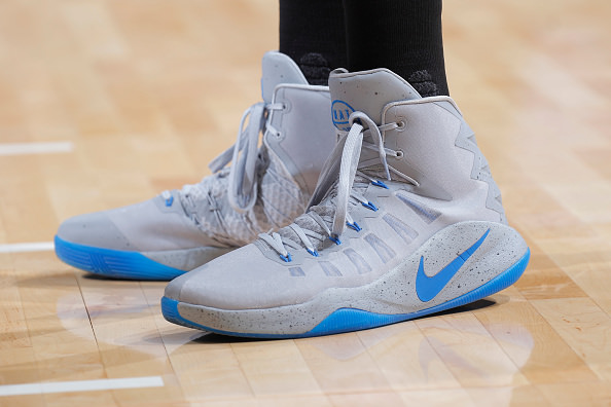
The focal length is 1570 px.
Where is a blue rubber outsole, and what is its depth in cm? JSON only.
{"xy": [359, 315], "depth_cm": 130.1}
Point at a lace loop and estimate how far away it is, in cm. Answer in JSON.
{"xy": [245, 159], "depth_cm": 148.1}
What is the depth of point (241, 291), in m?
1.277
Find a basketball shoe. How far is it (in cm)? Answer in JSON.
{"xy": [368, 229], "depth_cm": 132.0}
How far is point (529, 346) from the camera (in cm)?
127.7
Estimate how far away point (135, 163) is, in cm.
185.3
